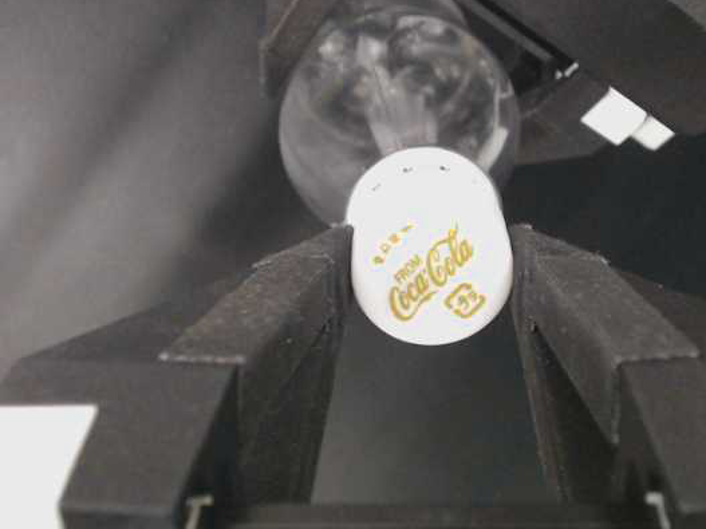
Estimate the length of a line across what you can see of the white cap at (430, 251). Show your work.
Actual size ≈ 3.9 cm
Edge pixels: (422, 148), (438, 344)
Size in the image = √((438 - 422)² + (344 - 148)²) = 197 px
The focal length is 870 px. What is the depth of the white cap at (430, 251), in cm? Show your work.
Distance from the camera = focal length · actual size / size in the image = 870 · 3.9 / 197 = 17.2 cm
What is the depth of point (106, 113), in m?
0.34
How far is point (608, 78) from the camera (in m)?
0.16
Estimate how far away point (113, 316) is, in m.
0.38
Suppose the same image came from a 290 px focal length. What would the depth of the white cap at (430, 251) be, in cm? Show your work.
Distance from the camera = focal length · actual size / size in the image = 290 · 3.9 / 197 = 5.7 cm
